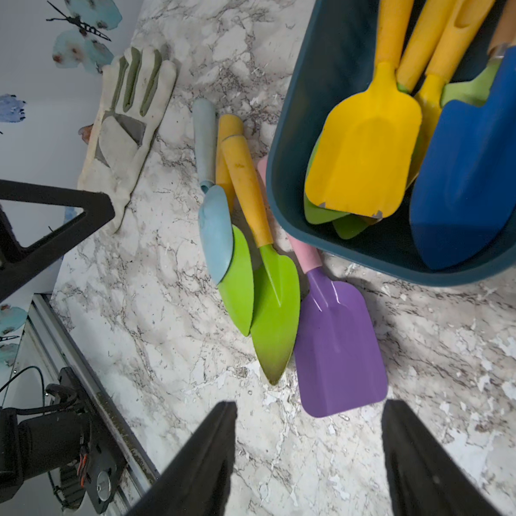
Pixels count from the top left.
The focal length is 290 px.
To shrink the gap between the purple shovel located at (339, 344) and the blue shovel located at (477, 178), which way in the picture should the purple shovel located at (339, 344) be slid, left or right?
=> right
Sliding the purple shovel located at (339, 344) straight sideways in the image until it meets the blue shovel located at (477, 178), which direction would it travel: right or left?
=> right
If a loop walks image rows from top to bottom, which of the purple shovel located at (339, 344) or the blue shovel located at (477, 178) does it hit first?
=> the blue shovel
